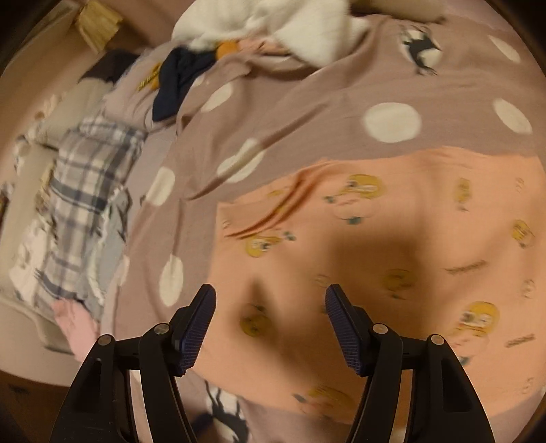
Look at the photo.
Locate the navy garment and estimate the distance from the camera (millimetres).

column 177, row 78, 330 millimetres

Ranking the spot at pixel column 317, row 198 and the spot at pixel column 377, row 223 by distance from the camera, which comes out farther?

The spot at pixel column 317, row 198.

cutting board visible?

No.

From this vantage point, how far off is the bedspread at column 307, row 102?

~218 millimetres.

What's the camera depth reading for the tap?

Tap not found.

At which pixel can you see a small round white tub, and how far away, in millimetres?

Not in view.

